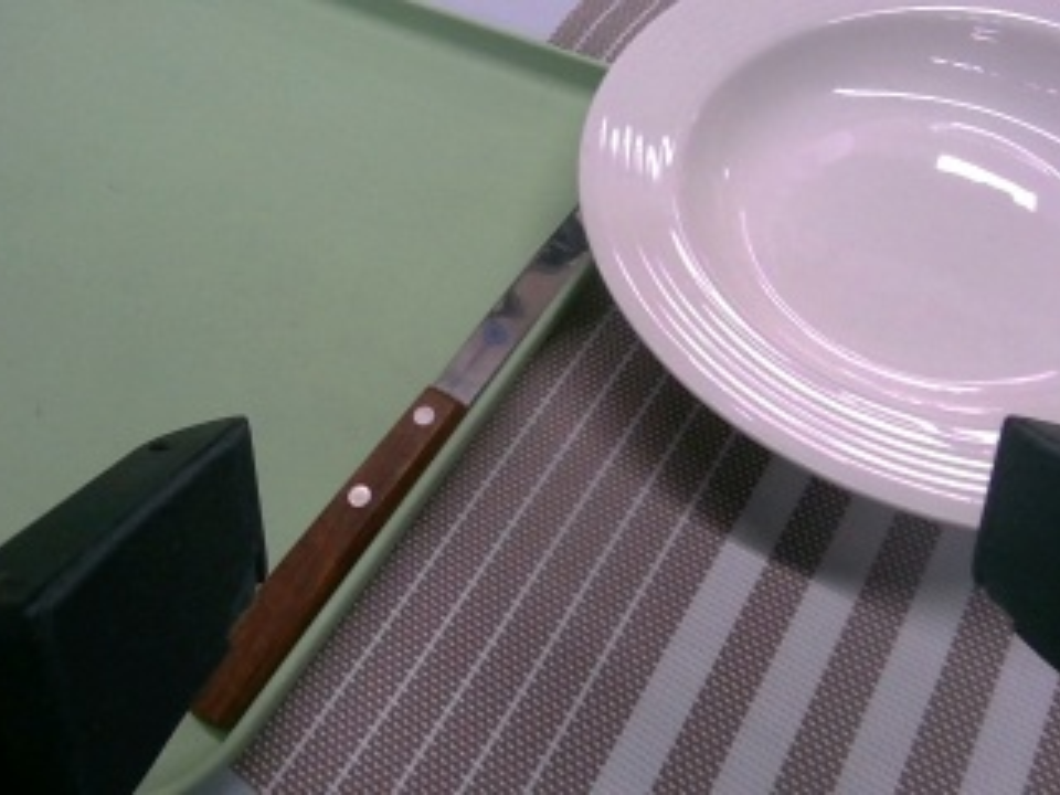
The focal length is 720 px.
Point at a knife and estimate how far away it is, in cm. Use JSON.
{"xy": [309, 574], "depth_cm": 18.1}
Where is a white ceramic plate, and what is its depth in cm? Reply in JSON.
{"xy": [919, 193], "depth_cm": 22.8}
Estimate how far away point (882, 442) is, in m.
0.165
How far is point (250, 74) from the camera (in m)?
0.292
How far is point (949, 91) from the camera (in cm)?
24.1
